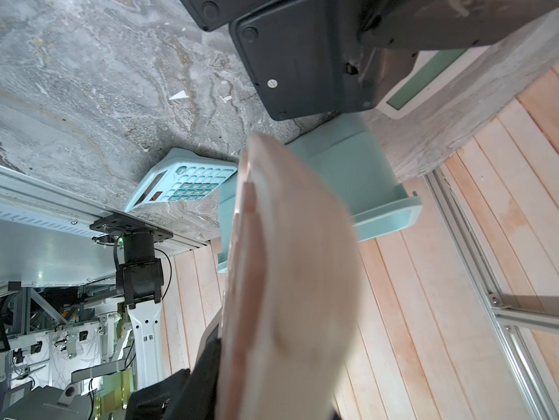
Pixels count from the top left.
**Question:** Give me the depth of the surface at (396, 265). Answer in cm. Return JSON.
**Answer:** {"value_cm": 71.8}

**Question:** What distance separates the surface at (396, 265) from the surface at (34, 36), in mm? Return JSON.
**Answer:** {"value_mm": 804}

